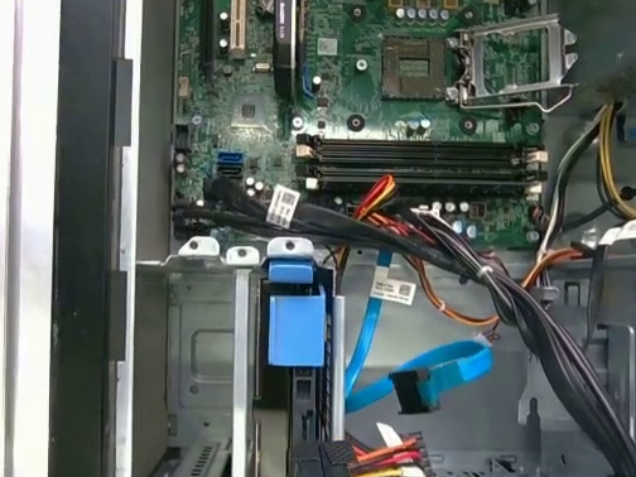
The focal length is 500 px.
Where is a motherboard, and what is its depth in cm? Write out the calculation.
Pixel: (321, 71)
Opposite edges: (176, 102), (534, 106)
Size in pixels = sqrt((534 - 176)^2 + (106 - 102)^2) = 358 px
Real size: about 23.1 cm
Distance from the camera = focal length * real size / size in pixels = 500 * 23.1 / 358 = 32.3 cm
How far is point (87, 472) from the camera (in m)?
0.170
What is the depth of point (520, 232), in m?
0.331
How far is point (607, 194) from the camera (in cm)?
30.7
